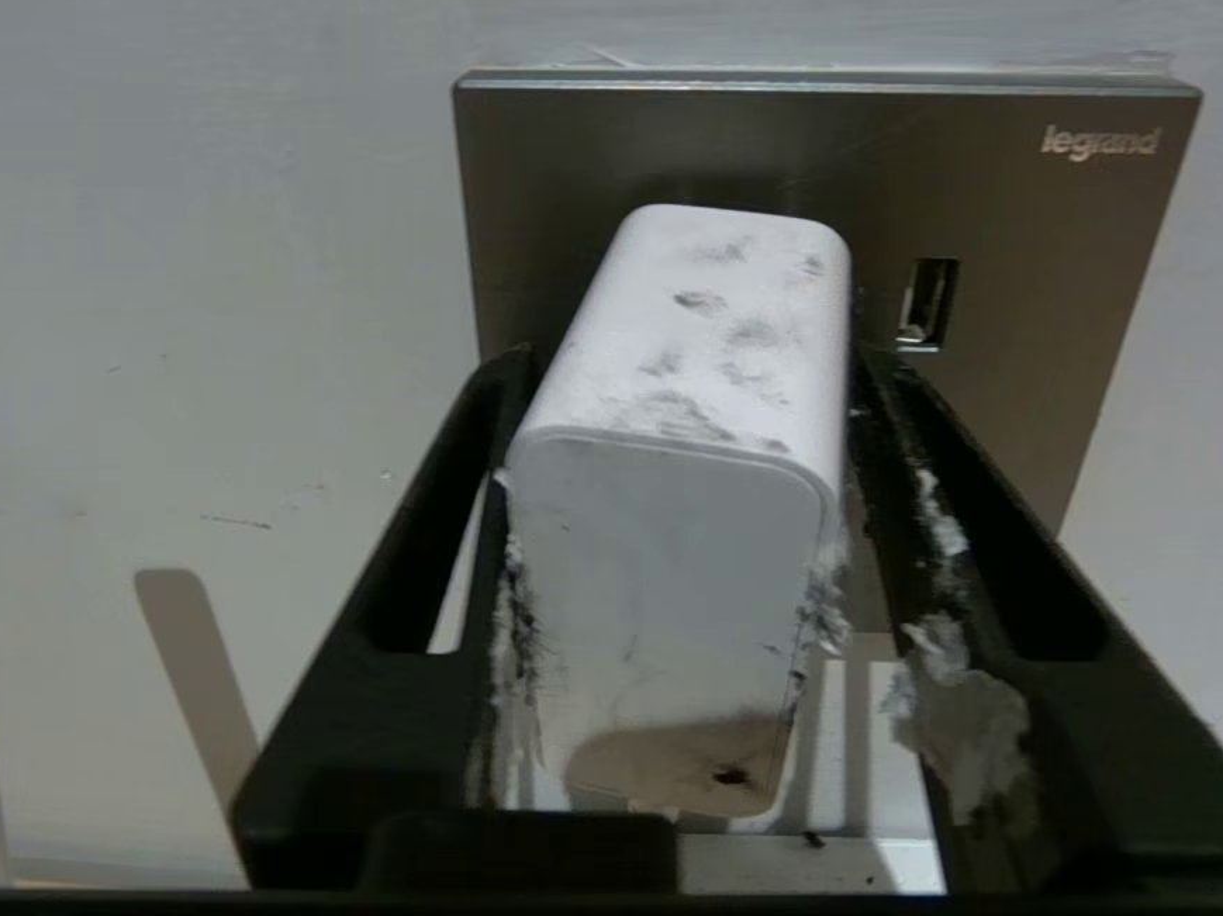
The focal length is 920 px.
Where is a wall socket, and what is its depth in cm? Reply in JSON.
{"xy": [1026, 311], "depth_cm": 12.2}
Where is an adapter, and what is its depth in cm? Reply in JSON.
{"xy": [688, 494], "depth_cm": 8.8}
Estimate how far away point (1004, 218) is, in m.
0.12
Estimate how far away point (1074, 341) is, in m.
0.12
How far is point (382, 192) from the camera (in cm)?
12.7
